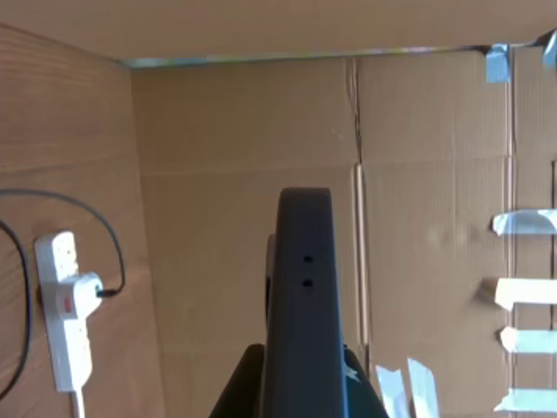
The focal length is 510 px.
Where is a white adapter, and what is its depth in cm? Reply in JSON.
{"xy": [72, 299], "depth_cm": 62.5}
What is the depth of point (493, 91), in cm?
98.1
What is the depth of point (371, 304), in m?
1.047
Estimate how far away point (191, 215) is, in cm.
102.8
